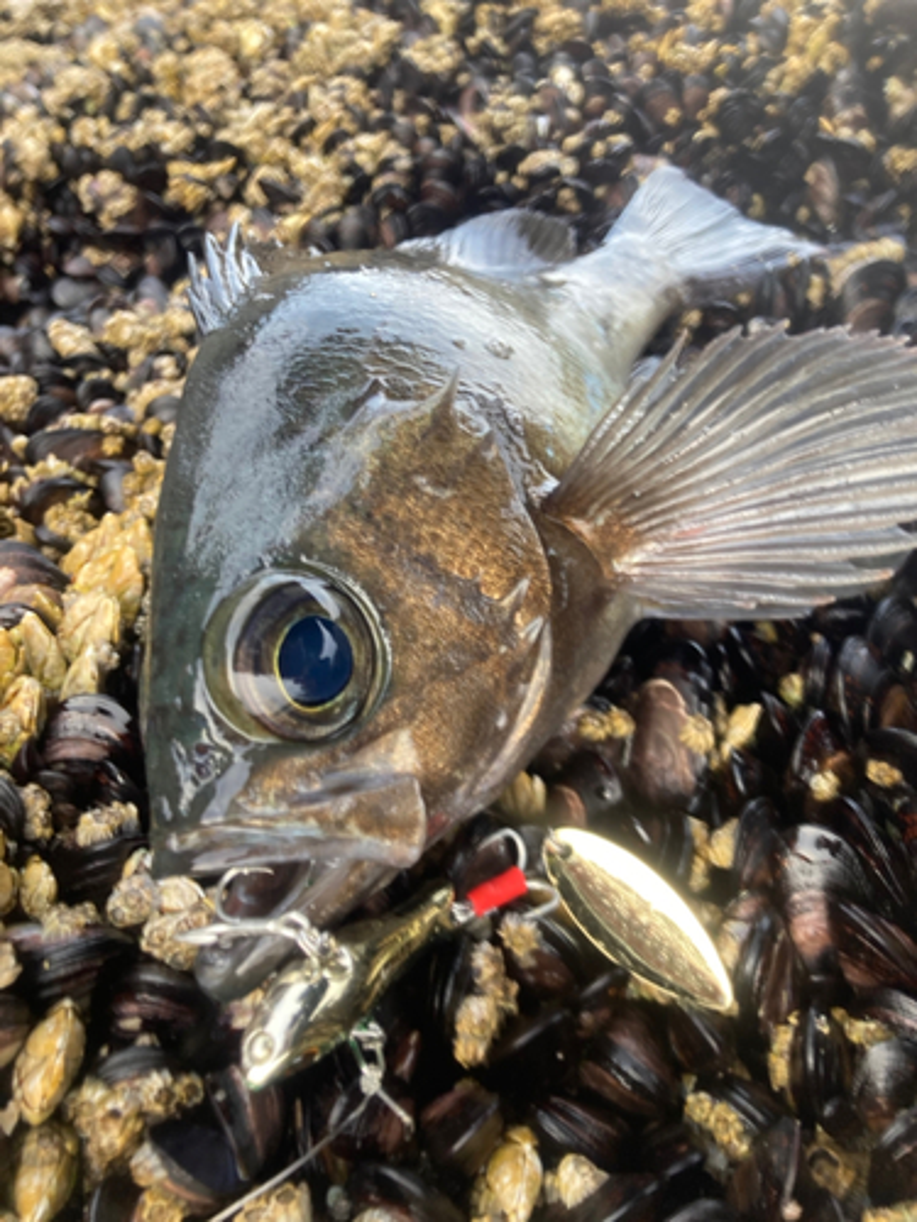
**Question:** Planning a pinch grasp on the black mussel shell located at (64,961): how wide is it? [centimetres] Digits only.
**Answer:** 0.8

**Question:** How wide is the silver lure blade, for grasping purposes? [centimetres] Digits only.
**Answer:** 1.2

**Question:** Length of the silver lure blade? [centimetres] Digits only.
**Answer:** 3.2

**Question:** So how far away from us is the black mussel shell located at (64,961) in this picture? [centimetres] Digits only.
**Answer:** 12.0

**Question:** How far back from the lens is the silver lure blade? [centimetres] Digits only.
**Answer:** 12.0

